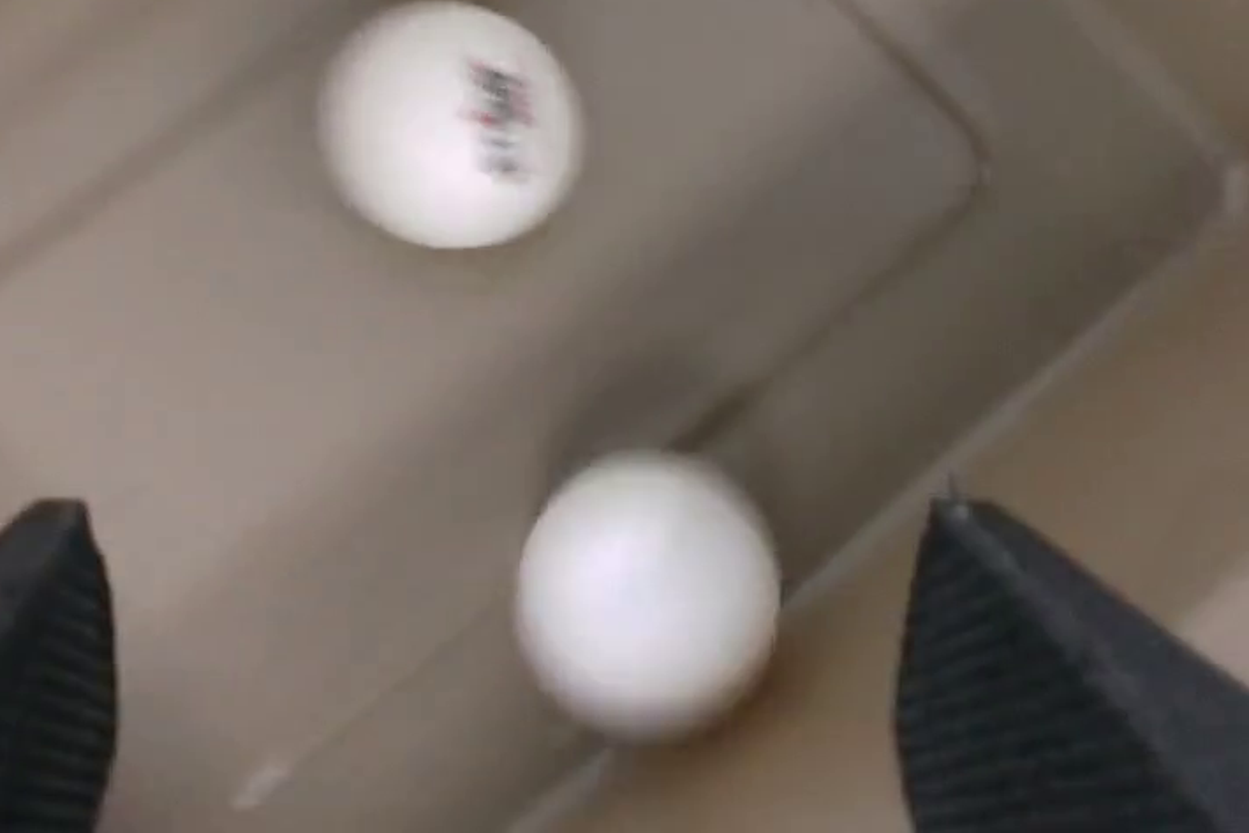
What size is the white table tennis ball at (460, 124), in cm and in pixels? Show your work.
True size ≈ 4.0 cm
Endpoints: (321, 124), (578, 124)
Apparent size = 578 − 321 = 257 px
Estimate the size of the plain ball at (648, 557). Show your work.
True size ≈ 4.2 cm
Endpoints: (648, 453), (648, 738)
Apparent size = 738 − 453 = 285 px
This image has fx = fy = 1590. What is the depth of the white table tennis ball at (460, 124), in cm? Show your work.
Depth = focal length × true size ÷ apparent size = 1590 × 4.0 ÷ 257 = 24.7 cm
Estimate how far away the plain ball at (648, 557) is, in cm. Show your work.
Depth = focal length × true size ÷ apparent size = 1590 × 4.2 ÷ 285 = 23.4 cm
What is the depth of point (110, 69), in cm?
27.6
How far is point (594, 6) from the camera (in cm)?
28.2
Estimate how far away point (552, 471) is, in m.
0.260
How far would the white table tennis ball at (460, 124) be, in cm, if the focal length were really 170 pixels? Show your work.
Depth = focal length × true size ÷ apparent size = 170 × 4.0 ÷ 257 = 2.6 cm
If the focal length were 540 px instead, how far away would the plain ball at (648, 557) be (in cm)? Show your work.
Depth = focal length × true size ÷ apparent size = 540 × 4.2 ÷ 285 = 8.0 cm
